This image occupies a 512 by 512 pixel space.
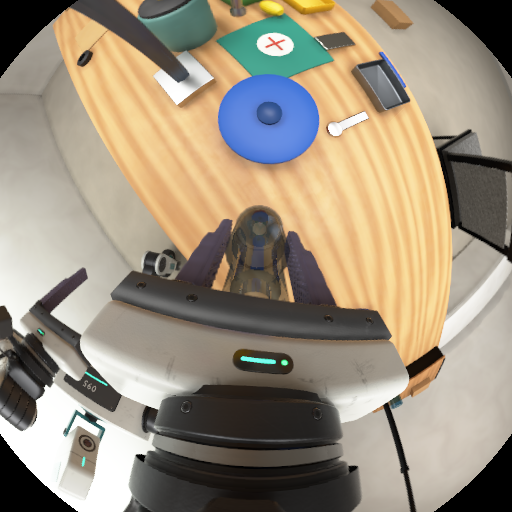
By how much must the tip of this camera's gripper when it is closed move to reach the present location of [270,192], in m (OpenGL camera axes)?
(0.032, 0.129, -0.225)

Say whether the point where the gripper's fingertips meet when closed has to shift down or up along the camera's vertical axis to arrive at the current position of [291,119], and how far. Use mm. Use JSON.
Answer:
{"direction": "up", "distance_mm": 216}

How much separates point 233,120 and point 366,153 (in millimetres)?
337

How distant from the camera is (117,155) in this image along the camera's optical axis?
38.2cm

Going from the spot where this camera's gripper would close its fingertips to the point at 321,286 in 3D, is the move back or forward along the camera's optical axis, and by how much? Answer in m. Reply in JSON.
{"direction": "back", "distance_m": 0.091}

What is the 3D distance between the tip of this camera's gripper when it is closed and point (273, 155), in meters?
0.182

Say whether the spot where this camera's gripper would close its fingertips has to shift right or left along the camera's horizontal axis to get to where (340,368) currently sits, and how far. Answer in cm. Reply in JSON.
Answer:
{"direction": "right", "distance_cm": 2.6}

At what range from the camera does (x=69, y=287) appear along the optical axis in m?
0.212

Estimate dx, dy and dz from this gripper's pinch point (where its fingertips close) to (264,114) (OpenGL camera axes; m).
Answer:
(0.011, 0.209, -0.041)

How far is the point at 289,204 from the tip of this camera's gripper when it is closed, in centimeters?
26.9

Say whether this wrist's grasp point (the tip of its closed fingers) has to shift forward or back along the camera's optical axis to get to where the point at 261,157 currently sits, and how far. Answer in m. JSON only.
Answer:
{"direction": "forward", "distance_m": 0.095}

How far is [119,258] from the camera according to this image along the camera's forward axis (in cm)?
133.5

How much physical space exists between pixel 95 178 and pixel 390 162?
6.199 feet

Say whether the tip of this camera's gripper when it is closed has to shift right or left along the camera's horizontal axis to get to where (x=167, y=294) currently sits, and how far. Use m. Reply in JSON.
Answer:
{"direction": "left", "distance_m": 0.039}

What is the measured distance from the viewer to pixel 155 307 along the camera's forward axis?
6.2 centimetres

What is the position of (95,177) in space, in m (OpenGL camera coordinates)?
(-1.345, 0.658, -1.068)

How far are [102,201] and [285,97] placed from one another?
5.359 feet

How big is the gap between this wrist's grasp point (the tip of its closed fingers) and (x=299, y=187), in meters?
0.277

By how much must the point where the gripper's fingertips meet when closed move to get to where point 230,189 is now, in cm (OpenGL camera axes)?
(-6.5, 13.7, -22.4)

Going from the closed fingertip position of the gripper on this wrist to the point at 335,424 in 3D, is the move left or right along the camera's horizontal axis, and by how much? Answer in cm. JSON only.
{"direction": "right", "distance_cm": 1.9}
